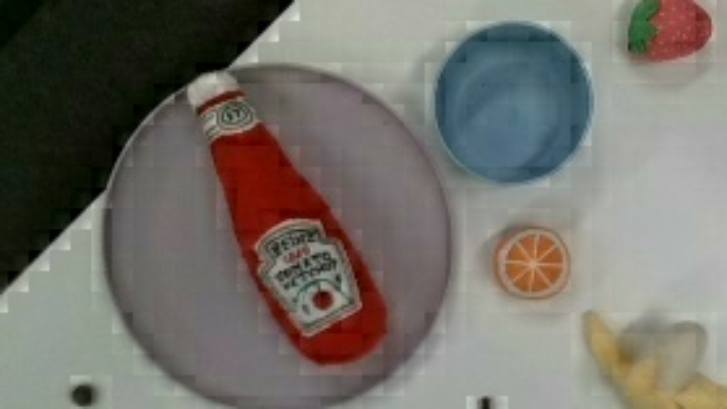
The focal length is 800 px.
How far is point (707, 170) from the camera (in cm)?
59.1
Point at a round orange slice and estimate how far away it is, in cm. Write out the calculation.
Position in the image: (530, 253)
Edge pixels: (496, 263), (569, 263)
Size in pixels = 569 - 496 = 73 px
Actual size ~ 5.3 cm
Depth = focal length * actual size / size in pixels = 800 * 5.3 / 73 = 58.1 cm
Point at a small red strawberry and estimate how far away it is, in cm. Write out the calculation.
Position in the image: (668, 40)
Edge pixels: (629, 29), (710, 29)
Size in pixels = 710 - 629 = 81 px
Actual size ~ 5.8 cm
Depth = focal length * actual size / size in pixels = 800 * 5.8 / 81 = 57.3 cm
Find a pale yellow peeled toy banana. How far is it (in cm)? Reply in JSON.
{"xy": [657, 405], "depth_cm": 57.5}
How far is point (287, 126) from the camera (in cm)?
57.5
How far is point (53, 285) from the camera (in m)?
0.574
